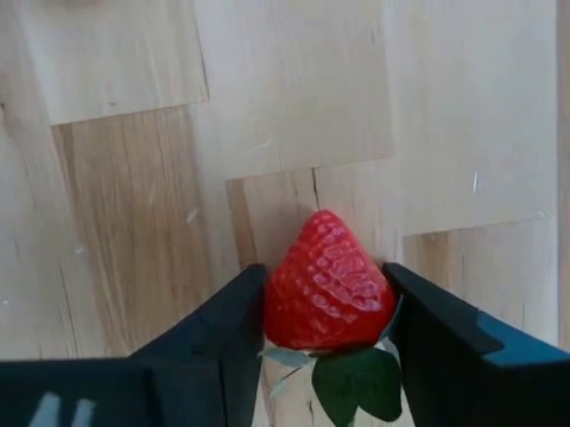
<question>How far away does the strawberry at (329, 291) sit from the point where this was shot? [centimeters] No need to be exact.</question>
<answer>9 centimeters</answer>
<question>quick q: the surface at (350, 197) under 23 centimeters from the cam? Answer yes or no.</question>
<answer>Yes</answer>
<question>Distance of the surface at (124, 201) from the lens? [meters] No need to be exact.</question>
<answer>0.10 meters</answer>
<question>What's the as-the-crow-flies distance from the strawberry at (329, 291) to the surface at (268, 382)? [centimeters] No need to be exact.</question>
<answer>4 centimeters</answer>
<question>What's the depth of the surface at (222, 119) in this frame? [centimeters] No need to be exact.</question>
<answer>10 centimeters</answer>
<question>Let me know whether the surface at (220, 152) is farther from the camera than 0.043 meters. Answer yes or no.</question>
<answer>Yes</answer>
